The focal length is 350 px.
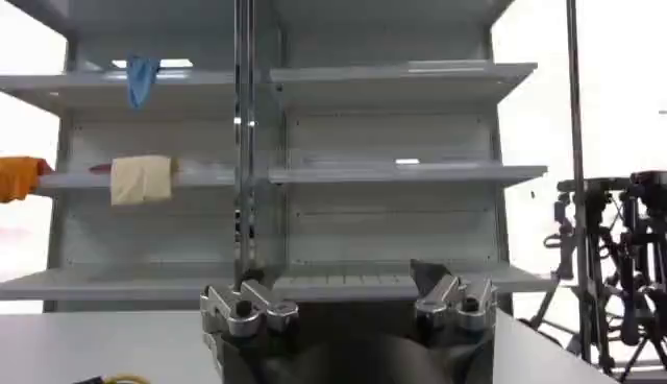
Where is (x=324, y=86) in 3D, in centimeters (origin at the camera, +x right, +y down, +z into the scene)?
(-4.6, -39.3, 120.9)

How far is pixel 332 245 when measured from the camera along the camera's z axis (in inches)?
57.71

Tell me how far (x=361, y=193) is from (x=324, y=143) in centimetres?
27.0

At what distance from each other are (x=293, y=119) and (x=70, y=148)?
3.279ft

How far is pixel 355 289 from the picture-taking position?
108.7cm

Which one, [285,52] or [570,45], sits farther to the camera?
[285,52]

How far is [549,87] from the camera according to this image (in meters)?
1.51

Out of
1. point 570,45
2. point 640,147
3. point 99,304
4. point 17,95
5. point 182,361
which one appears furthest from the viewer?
point 640,147

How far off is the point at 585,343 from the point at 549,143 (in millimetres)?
855

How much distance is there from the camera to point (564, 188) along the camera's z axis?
4.620 feet

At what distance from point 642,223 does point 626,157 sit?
58.2 centimetres

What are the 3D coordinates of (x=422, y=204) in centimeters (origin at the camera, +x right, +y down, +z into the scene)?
(35.8, 2.2, 146.1)

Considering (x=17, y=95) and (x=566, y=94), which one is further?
(x=566, y=94)

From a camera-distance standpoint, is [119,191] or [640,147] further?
[640,147]

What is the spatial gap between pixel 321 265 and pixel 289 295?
33.9 centimetres

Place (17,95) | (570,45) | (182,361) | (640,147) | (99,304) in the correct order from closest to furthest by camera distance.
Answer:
1. (182,361)
2. (570,45)
3. (17,95)
4. (99,304)
5. (640,147)

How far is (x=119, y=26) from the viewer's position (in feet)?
4.98

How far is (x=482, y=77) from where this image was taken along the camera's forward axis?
1.15 m

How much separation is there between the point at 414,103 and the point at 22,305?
2.00 meters

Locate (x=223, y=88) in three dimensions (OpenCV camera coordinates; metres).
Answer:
(-0.396, -0.382, 1.193)

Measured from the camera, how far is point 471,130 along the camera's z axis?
149.7 centimetres

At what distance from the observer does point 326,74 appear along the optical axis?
45.02 inches

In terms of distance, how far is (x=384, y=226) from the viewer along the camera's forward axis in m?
1.46
